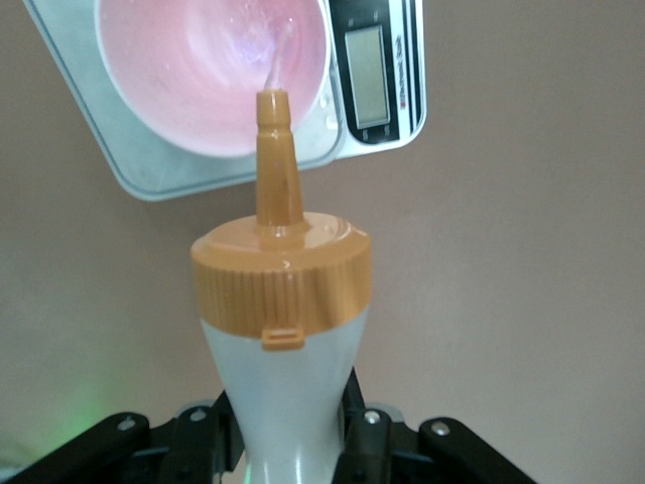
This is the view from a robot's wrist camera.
Give me the difference in range between pixel (x=17, y=305) and the orange nozzle cap located at (x=281, y=333), the first being farther.
23.1cm.
Tell me the distance from the viewpoint to pixel (x=537, y=52).
25.4cm.
What is the distance between the camera and pixel (x=388, y=311)?
37.0cm.
At what distance from the camera does pixel (x=242, y=409) appear?
11.7cm.
At what distance from the camera does pixel (x=436, y=157) appear?
28.9cm.
Please determine how far apart pixel (x=436, y=157) and the orange nozzle cap located at (x=281, y=333) are.
22.5cm.
